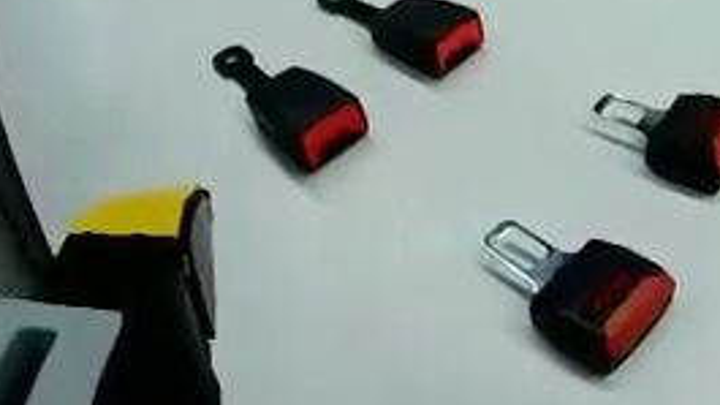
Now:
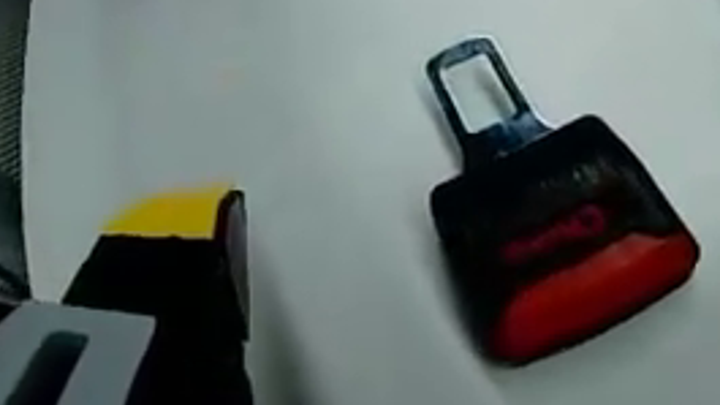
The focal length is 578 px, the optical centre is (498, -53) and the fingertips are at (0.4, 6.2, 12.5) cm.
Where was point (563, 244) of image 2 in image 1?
[616, 292]
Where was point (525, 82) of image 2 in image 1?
[543, 235]
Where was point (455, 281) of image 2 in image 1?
[556, 346]
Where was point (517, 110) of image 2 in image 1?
[548, 250]
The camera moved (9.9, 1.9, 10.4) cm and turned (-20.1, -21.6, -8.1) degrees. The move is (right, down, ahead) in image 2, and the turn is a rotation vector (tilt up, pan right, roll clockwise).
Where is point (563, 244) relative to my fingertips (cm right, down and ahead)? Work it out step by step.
In image 1: (616, 292)
Lens distortion: noticeable, but triangulation still works here
Without the rotation = (616, 292) rotated by (20.1, 21.6, 8.1) degrees = (799, 110)
Shift in x = 799 - 563 = 236 px
Pixels from centre = 799 - 498 = 301 px
Depth = (focal length * move right - pixels from centre * move ahead) / shift = (578 * 9.9 - 301 * 10.4) / 236 = (5722.2 - 3130.4) / 236 = 2591.8 / 236 = 11.0 cm
Right of the camera ~ 1.4 cm
Down from the camera ~ 6.3 cm
From the fingertips = (right, down, depth) - fingertips = (1.4, 6.3, 11.0) - (0.4, 6.2, 12.5) = (1.0, 0.1, -1.5) cm
If I closed now, would that point be between the fingertips? yes
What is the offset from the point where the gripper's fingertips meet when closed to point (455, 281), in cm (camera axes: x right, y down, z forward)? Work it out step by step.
In image 1: (556, 346)
Lens distortion: noticeable, but triangulation still works here
Without the rotation = (556, 346) rotated by (20.1, 21.6, 8.1) degrees = (726, 135)
Shift in x = 726 - 455 = 271 px
Pixels from centre = 726 - 498 = 228 px
Depth = (focal length * move right - pixels from centre * move ahead) / shift = (578 * 9.9 - 228 * 10.4) / 271 = (5722.2 - 2371.2) / 271 = 3351 / 271 = 12.4 cm
Right of the camera ~ -1.1 cm
Down from the camera ~ 8.2 cm
From the fingertips = (right, down, depth) - fingertips = (-1.1, 8.2, 12.4) - (0.4, 6.2, 12.5) = (-1.5, 2.0, -0.1) cm
If I closed now, would that point be between the fingertips? no
